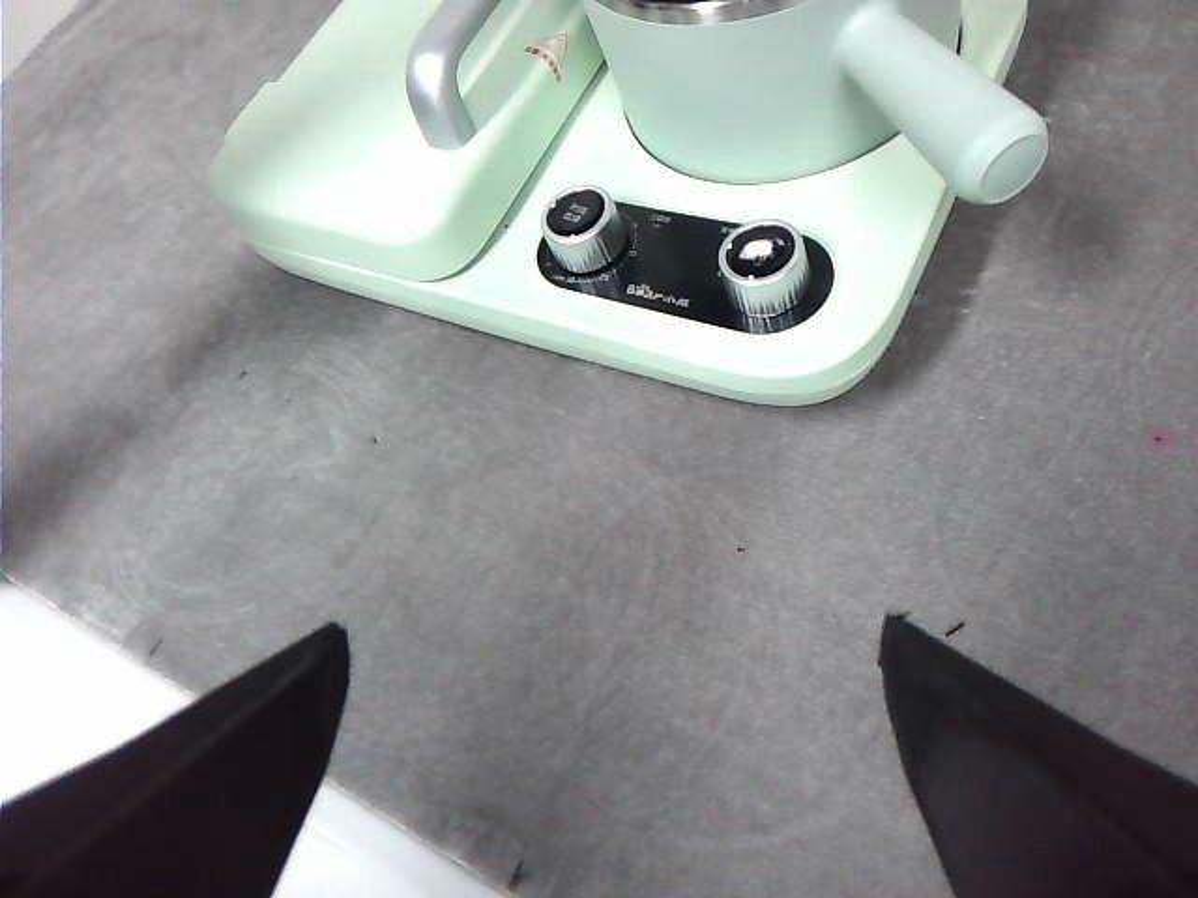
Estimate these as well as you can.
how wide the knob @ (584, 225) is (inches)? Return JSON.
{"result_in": 1.3}
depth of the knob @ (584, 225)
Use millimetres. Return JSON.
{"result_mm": 357}
